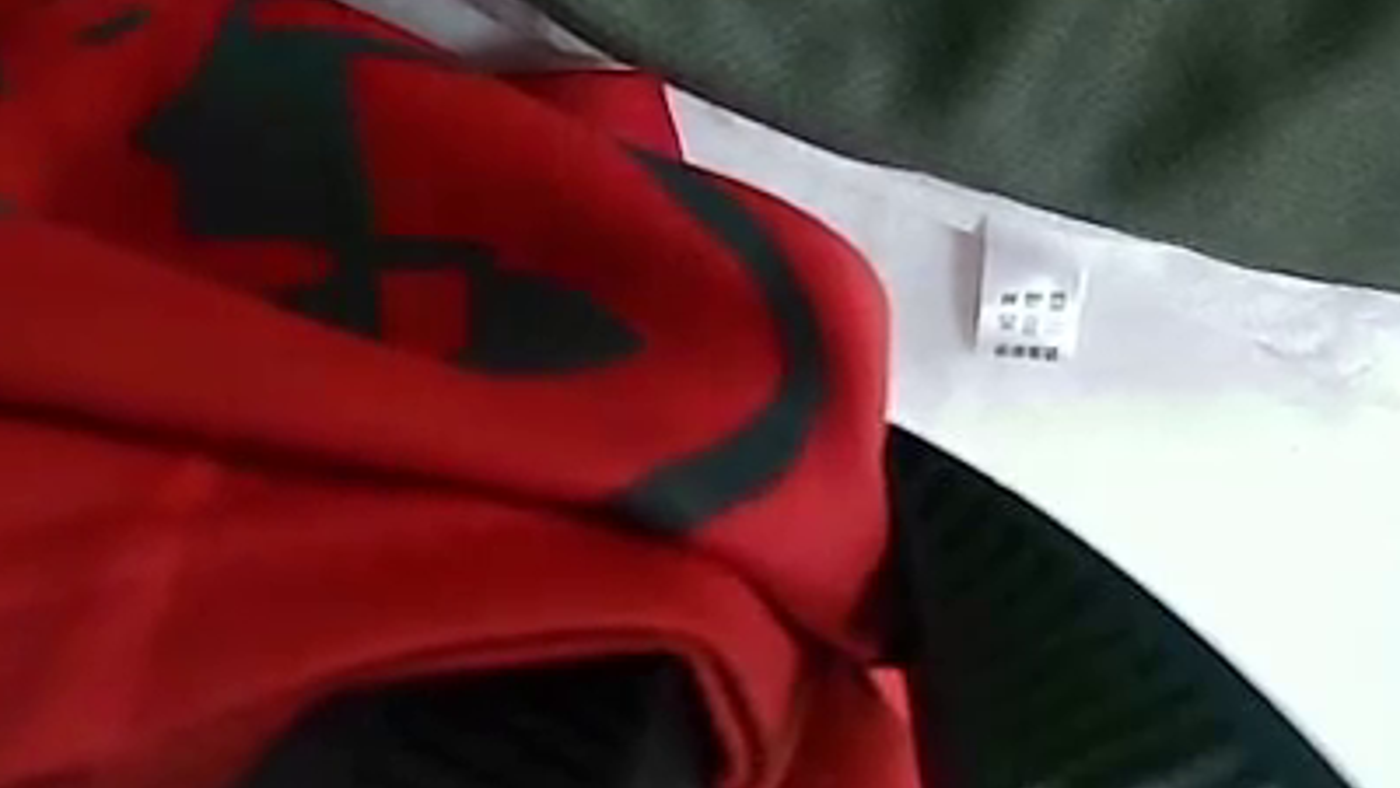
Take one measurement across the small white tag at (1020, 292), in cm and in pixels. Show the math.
Real size ≈ 1.3 cm
Edges: (980, 289), (1081, 297)
Apparent size = √((1081 - 980)² + (297 - 289)²) = 101 px
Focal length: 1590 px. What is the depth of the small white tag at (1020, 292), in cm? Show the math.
Distance from the camera = focal length · real size / apparent size = 1590 · 1.3 / 101 = 20.5 cm
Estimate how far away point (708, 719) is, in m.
0.111
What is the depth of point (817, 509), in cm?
11.7
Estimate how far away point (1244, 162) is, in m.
0.170
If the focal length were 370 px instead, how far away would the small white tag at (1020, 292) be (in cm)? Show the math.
Distance from the camera = focal length · real size / apparent size = 370 · 1.3 / 101 = 4.8 cm
